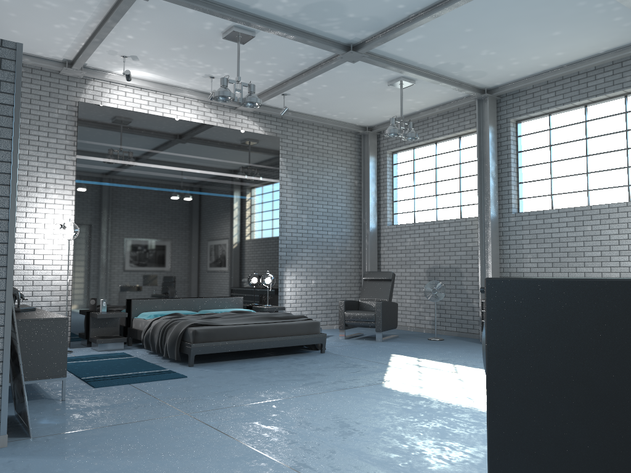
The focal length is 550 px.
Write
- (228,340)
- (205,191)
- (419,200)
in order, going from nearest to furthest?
(228,340)
(205,191)
(419,200)

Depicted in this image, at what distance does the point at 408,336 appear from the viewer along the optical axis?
9232 millimetres

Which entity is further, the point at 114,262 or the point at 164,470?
the point at 114,262

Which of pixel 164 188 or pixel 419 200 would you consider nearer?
pixel 164 188

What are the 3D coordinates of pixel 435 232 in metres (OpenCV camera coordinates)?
(2.14, -0.07, 9.78)

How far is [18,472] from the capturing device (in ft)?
9.42

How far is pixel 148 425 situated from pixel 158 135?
566 cm

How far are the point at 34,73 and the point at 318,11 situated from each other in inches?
166

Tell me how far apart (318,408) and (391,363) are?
7.66ft

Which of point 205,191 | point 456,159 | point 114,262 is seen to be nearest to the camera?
point 114,262

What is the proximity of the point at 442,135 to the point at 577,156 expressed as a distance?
97.2 inches

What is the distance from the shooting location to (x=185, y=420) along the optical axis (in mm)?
3908

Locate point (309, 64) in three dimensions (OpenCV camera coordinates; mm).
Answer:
(-92, -2427, 7729)

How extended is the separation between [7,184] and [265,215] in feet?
20.5

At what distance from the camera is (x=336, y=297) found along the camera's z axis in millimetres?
10574

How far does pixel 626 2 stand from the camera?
224 inches

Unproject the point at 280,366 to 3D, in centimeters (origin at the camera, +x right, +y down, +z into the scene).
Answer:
(-40, 147, 618)

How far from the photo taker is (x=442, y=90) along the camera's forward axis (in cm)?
877

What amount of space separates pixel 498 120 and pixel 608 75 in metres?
1.75

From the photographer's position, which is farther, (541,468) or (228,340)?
(228,340)

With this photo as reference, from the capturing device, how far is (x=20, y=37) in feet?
22.6

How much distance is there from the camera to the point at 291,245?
10012 millimetres

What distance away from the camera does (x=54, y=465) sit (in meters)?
2.98
